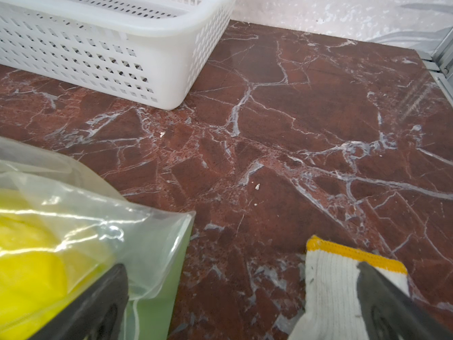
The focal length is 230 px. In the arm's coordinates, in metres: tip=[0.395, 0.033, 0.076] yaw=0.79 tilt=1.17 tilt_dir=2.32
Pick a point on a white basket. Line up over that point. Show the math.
White basket: at (113, 21)
Where the gripper would land: (232, 302)
Offset right in the image ≈ -0.077 m
Offset up in the image ≈ 0.109 m
Image right, in the arm's axes = (cos(yaw), sin(yaw)) = (cos(0.79), sin(0.79)) = (0.704, 0.710)
Image up, in the arm's axes = (-sin(yaw), cos(yaw)) = (-0.710, 0.704)
Move = offset right × image right + offset up × image up = -0.077 × (0.704, 0.710) + 0.109 × (-0.710, 0.704) = (-0.132, 0.022) m
Goal = tip + move = (0.395, 0.033) + (-0.132, 0.022) = (0.263, 0.055) m
Distance to move = √((-0.132)² + 0.022²) = 0.134 m
Already lined up (within 0.02 m)? 0.134 ≥ 0.02, so no
